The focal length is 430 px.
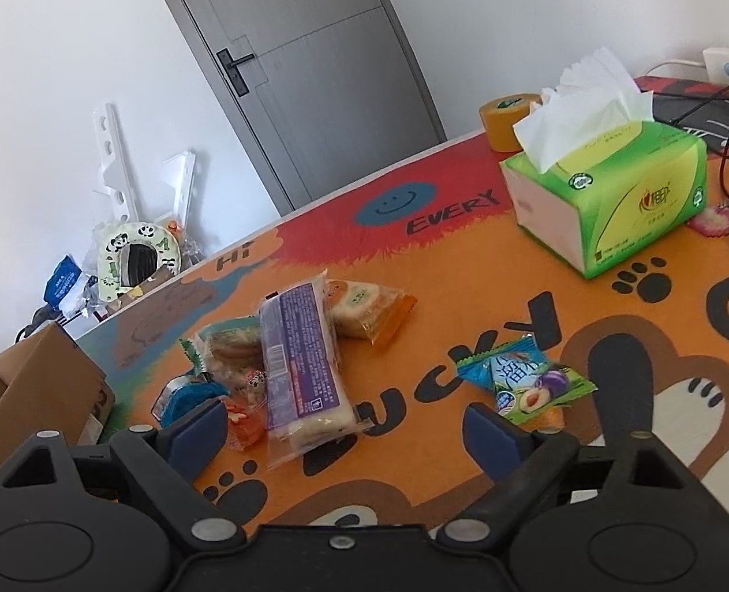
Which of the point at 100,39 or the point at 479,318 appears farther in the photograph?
the point at 100,39

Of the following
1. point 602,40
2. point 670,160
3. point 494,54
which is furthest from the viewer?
point 494,54

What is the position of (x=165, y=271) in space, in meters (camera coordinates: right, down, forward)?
(-0.801, -0.102, 1.614)

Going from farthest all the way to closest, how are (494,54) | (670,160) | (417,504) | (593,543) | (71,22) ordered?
(71,22) > (494,54) > (670,160) > (417,504) > (593,543)

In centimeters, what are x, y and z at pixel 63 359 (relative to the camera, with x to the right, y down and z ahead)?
(-25.2, 5.2, 29.6)

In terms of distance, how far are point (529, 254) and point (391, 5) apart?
1.76m

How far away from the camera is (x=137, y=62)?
4.776 ft

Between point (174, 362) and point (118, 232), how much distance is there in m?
1.37

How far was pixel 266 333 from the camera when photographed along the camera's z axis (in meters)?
0.27

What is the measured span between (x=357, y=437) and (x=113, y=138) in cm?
186.3

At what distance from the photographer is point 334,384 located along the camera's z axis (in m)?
0.23

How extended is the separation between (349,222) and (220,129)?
1503mm

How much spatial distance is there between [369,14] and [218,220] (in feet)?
3.77

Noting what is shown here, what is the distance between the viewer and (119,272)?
154.8cm

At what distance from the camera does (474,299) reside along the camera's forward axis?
0.28 meters

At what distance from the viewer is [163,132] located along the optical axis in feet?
5.34

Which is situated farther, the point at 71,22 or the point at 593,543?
the point at 71,22

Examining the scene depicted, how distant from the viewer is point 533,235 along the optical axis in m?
0.31

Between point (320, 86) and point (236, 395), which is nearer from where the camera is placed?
point (236, 395)

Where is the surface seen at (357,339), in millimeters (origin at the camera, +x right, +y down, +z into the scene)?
(-5, 29, 292)

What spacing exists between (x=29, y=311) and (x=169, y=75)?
1.47m

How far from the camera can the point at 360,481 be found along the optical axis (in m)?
0.20

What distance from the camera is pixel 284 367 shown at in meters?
0.24
